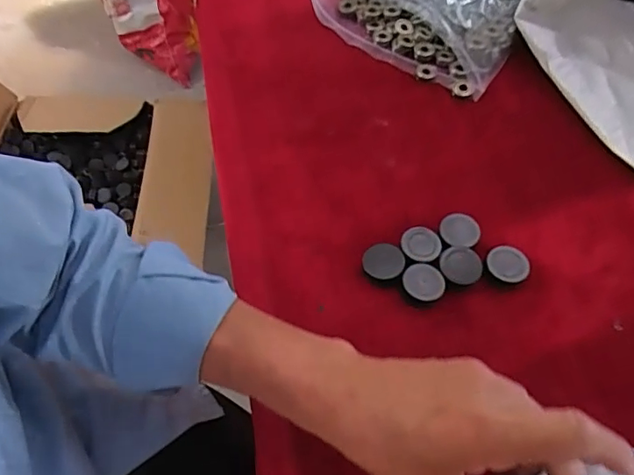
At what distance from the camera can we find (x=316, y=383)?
0.291 meters

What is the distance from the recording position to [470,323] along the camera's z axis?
40.9 cm

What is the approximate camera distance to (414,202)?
0.462 meters

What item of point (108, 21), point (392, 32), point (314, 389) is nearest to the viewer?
point (314, 389)

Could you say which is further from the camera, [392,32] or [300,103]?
[392,32]

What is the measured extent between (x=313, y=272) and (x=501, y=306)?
14.7cm

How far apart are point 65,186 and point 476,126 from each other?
378mm

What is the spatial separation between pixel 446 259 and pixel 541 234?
0.093 metres

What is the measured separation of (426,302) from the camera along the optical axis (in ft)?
1.366

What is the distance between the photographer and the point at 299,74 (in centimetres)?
54.2

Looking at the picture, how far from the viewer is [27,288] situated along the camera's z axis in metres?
0.307

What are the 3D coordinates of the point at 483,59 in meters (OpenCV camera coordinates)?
(0.172, -0.185, 0.561)

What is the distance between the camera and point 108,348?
33.7cm

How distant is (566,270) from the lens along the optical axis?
44.1 cm

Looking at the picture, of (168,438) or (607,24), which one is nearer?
(168,438)

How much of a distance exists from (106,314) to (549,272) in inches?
13.37

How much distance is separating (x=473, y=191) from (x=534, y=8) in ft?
0.775

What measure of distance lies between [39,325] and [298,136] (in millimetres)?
283

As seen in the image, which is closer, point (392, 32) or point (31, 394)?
point (31, 394)

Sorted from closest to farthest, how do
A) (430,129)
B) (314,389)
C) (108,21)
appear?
(314,389) → (430,129) → (108,21)

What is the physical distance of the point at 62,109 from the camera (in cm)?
134.9

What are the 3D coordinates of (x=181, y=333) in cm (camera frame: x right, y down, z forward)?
(-8.7, 6.1, 33.1)

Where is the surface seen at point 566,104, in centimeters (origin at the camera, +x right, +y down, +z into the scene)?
(24.2, -12.9, 53.3)
